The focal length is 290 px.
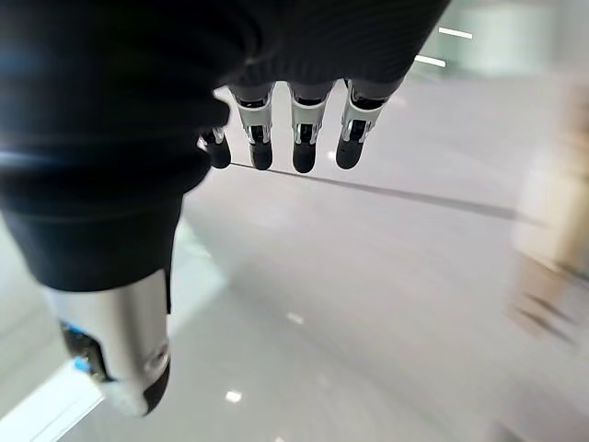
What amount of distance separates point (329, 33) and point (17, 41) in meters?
0.06

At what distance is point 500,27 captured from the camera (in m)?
0.36

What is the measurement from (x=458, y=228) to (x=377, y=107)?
536mm

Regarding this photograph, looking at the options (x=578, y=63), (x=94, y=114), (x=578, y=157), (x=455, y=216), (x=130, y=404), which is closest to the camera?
(x=94, y=114)

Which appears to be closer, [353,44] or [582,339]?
[353,44]

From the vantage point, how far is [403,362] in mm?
923

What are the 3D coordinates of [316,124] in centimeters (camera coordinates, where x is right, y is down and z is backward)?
(2.1, -6.3, -16.7)

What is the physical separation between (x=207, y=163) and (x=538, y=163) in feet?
1.73

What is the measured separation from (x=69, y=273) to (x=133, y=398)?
0.155ft

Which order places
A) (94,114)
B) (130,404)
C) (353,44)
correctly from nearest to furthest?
(94,114), (353,44), (130,404)

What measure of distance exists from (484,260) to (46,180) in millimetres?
672

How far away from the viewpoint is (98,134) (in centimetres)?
4.8

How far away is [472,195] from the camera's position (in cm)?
51.0

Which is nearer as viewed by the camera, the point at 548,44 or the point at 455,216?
the point at 548,44

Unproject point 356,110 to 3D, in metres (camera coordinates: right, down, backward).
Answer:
(0.035, -0.056, -0.132)

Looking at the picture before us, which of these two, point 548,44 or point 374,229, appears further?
point 374,229

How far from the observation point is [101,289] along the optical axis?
0.209 ft

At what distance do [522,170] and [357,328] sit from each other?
69.8 cm

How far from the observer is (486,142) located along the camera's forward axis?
45.0 centimetres

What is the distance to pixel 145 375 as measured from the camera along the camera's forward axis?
81 millimetres

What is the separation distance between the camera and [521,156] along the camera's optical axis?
426 mm

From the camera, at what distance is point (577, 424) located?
1.954 feet

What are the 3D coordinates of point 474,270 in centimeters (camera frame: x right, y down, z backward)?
(39.3, 7.3, -58.8)
